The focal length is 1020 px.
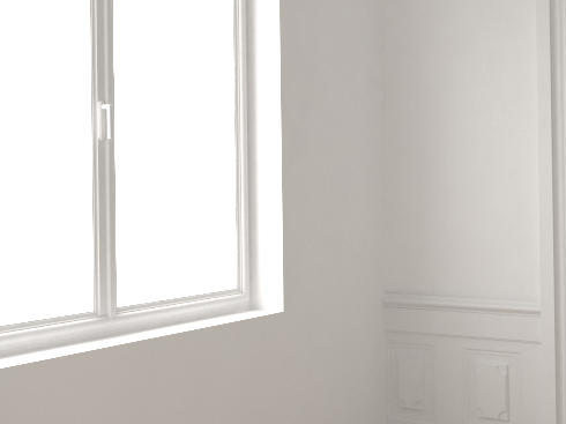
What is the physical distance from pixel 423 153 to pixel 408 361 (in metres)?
1.06

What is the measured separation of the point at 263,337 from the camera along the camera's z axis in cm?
446

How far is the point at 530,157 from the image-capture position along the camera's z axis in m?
4.79

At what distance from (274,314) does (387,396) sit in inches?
43.1

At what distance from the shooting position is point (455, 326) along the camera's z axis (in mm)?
5033

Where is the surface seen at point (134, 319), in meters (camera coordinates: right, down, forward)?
(-0.57, 0.42, 4.06)

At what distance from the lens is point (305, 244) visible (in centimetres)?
471

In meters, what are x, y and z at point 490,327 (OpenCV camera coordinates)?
(1.01, 0.56, 4.92)

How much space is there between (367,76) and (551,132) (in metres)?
0.99

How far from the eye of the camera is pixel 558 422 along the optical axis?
4.73m

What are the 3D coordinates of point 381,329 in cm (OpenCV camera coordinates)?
(51, 60, 526)

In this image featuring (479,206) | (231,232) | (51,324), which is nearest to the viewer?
(51,324)

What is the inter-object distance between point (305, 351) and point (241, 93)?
1214 mm

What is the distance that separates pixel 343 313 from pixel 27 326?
1.77 metres

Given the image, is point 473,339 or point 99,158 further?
point 473,339

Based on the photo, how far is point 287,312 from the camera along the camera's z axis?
4595mm

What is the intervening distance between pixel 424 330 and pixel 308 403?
768 millimetres

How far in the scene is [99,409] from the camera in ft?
12.1

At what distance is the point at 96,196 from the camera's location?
3.91 meters

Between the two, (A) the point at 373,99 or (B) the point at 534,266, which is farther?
(A) the point at 373,99

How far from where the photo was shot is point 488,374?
494 cm

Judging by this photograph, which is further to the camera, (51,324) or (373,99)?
(373,99)

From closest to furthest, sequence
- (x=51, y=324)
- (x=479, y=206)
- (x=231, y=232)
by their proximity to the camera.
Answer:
(x=51, y=324) < (x=231, y=232) < (x=479, y=206)
